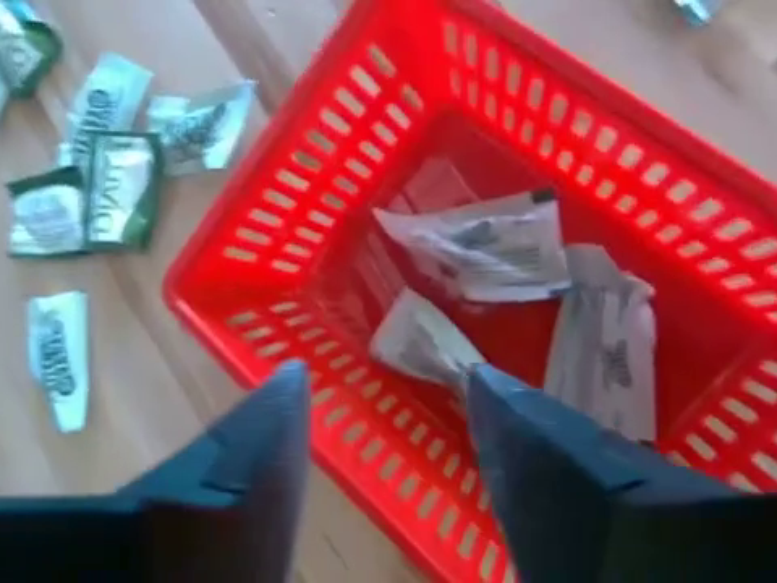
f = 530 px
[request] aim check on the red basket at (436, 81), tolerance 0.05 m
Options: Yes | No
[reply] No
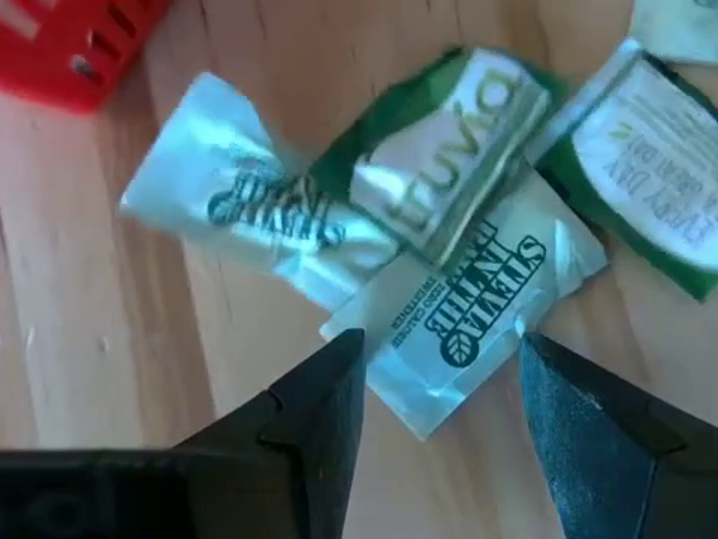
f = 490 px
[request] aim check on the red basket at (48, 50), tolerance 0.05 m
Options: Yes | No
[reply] No
